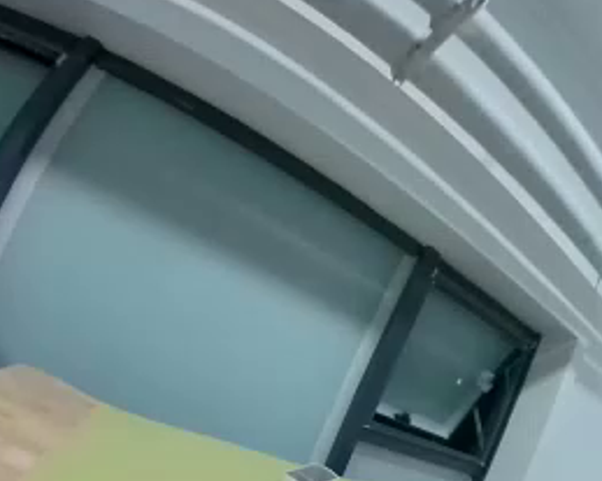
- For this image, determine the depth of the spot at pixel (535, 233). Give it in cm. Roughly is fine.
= 132
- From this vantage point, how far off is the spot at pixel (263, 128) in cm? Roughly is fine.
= 145
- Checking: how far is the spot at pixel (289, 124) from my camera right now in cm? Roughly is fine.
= 134
